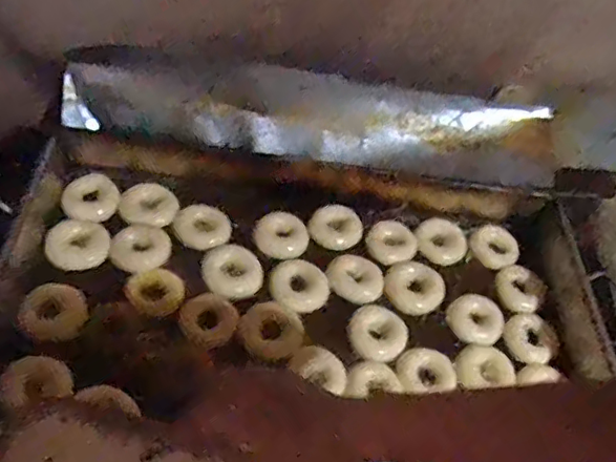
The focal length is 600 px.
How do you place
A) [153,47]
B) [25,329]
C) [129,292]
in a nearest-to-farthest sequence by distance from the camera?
[25,329], [129,292], [153,47]

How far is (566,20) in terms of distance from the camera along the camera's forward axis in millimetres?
939

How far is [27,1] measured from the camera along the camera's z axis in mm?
909

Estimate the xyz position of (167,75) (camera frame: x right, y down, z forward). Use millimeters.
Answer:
(-234, -260, 995)

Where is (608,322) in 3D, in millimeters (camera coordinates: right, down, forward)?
(451, 138, 891)

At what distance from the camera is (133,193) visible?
98.9cm

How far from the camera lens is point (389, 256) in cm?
103.1

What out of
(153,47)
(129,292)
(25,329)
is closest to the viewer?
(25,329)

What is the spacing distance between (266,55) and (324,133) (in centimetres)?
16.5

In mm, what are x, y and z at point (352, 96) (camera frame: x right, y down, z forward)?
(77, -234, 1032)

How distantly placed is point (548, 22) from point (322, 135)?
0.410 m

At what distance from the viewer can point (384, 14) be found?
38.63 inches

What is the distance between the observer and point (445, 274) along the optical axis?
1.036 metres

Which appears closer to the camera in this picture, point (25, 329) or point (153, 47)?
point (25, 329)

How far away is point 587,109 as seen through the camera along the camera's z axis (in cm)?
106.9

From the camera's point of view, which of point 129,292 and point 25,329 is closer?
point 25,329

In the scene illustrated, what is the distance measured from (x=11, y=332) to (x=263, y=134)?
1.638 feet

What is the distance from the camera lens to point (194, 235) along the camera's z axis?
3.111 feet

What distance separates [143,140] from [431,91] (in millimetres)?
510

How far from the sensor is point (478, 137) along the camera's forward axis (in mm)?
1046

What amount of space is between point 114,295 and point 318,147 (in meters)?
0.419

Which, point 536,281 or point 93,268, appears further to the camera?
point 536,281

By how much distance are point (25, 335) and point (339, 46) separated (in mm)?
653
